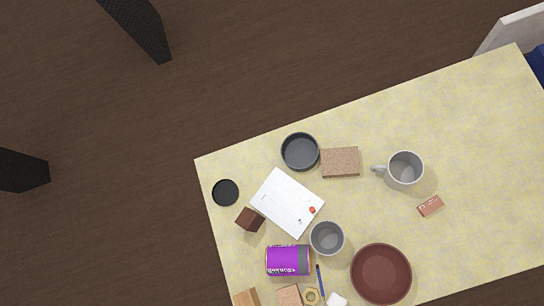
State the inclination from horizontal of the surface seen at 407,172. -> Approximately 1°.
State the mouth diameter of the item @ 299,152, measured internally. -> Approximately 3.7 inches.
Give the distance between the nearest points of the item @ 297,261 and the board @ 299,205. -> Approximately 0.7 inches.
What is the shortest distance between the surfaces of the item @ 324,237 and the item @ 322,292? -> Approximately 1.5 inches.
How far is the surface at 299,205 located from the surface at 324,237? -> Approximately 4.1 inches.
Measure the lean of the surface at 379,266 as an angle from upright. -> Approximately 90°.
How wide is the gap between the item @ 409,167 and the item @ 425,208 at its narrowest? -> Approximately 1.9 inches.
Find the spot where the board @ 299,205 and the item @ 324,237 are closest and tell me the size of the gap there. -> Approximately 1.1 inches.
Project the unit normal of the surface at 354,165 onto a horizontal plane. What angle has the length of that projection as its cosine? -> Approximately 90°.
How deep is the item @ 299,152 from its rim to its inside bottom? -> Approximately 1.7 inches.
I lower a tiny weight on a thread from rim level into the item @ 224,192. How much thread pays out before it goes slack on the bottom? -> Approximately 0.5 inches.
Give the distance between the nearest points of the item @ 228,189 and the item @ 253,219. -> Approximately 2.2 inches.
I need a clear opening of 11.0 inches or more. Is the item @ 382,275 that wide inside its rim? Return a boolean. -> False
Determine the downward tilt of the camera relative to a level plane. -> Approximately 73°.
